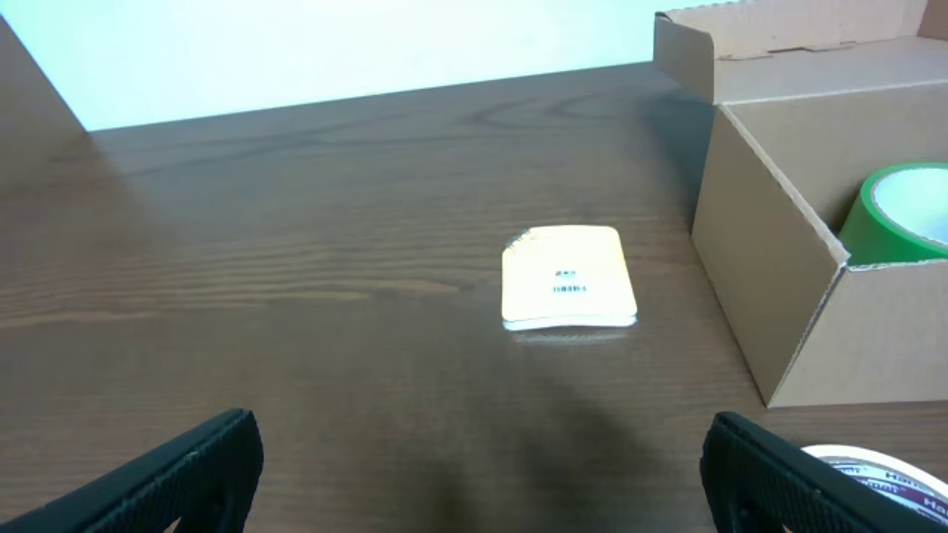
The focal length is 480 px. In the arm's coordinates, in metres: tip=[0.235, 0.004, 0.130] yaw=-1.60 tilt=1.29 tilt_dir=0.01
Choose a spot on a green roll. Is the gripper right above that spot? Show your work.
Green roll: at (893, 231)
Spot straight below the gripper: below the picture
Error right in the picture ~ 0.205 m
Error up in the picture ~ 0.149 m
Picture right, in the arm's axes = (cos(yaw), sin(yaw)) = (cos(-1.60), sin(-1.60)) = (-0.029, -1.000)
Picture up, in the arm's axes = (-sin(yaw), cos(yaw)) = (1.000, -0.029)
Move = error right * picture right + error up * picture up = 0.205 * (-0.029, -1.000) + 0.149 * (1.000, -0.029) = (0.143, -0.209) m
Goal = tip + move = (0.235, 0.004) + (0.143, -0.209) = (0.378, -0.205) m
Distance to move = sqrt(0.143**2 + (-0.209)**2) = 0.253 m
Lined up (within 0.02 m)? 0.253 >= 0.02, so no
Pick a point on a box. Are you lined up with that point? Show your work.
Box: at (821, 71)
Spot straight below the gripper: below the picture
Error right in the picture ~ 0.214 m
Error up in the picture ~ 0.265 m
Picture right, in the arm's axes = (cos(yaw), sin(yaw)) = (cos(-1.60), sin(-1.60)) = (-0.029, -1.000)
Picture up, in the arm's axes = (-sin(yaw), cos(yaw)) = (1.000, -0.029)
Move = error right * picture right + error up * picture up = 0.214 * (-0.029, -1.000) + 0.265 * (1.000, -0.029) = (0.259, -0.222) m
Goal = tip + move = (0.235, 0.004) + (0.259, -0.222) = (0.494, -0.218) m
Distance to move = sqrt(0.259**2 + (-0.222)**2) = 0.341 m
Lined up (within 0.02 m)? 0.341 >= 0.02, so no
